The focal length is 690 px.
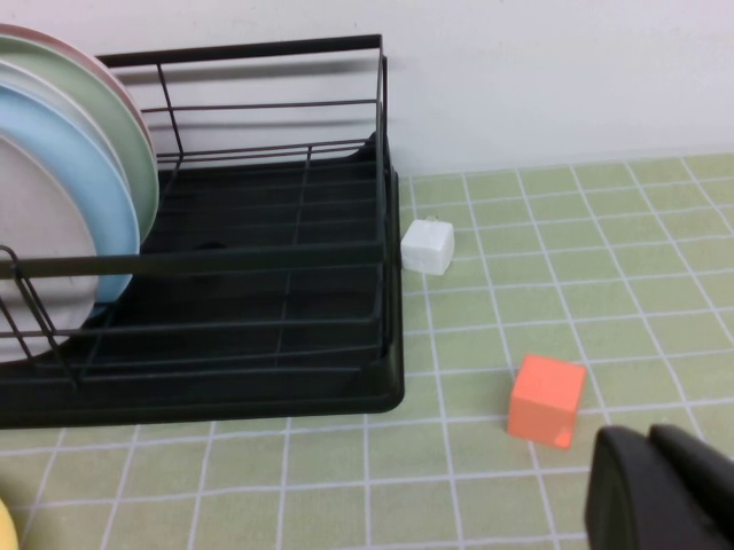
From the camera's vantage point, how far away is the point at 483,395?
0.470 m

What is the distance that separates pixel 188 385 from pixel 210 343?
0.054 metres

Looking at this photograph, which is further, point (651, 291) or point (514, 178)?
point (514, 178)

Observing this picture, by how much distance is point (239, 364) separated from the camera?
0.491 meters

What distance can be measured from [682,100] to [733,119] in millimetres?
61

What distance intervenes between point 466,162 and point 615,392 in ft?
1.091

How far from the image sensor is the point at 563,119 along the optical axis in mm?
697

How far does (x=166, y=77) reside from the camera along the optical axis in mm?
670

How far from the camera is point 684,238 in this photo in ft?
1.940

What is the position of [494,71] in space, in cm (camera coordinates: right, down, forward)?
(12.3, -20.8, 66.4)

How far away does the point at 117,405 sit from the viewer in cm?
47.0

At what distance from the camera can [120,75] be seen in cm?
66.8

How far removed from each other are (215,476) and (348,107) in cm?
40.0

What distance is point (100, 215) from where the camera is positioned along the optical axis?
1.499ft

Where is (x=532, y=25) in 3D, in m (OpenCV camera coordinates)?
(0.152, -0.241, 0.638)

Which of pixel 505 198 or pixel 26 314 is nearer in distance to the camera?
pixel 26 314

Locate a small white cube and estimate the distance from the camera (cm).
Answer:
[428,245], 56.4 cm

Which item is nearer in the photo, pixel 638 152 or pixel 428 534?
pixel 428 534

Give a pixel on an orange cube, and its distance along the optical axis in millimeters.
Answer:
(546,398), 411 millimeters
